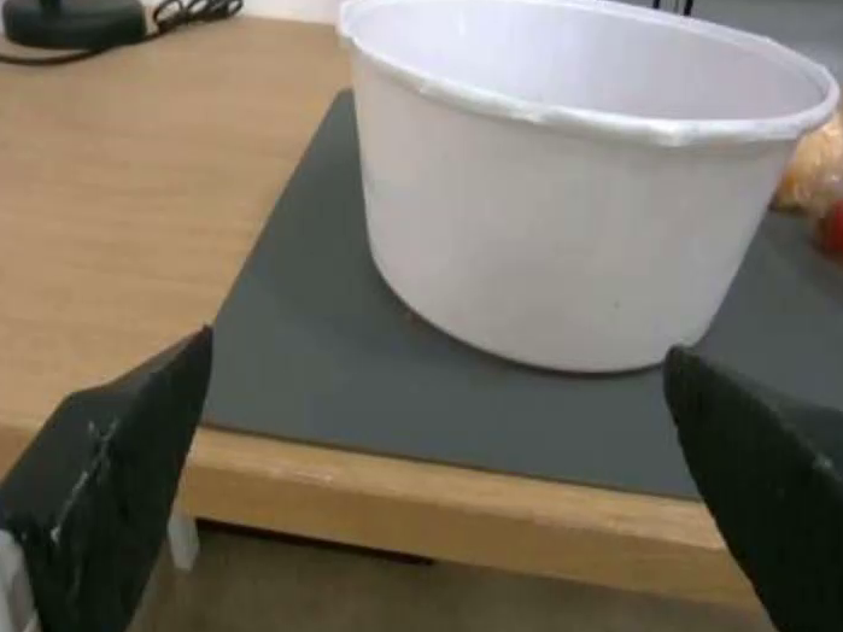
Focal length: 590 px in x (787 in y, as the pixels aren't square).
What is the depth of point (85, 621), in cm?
8.2
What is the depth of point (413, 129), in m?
0.23
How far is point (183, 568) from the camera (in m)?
1.16
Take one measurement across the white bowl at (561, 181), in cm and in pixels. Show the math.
Actual size: about 17.4 cm
Opposite edges: (361, 146), (760, 217)
Size in the image = sqrt((760 - 361)^2 + (217 - 146)^2) = 405 px
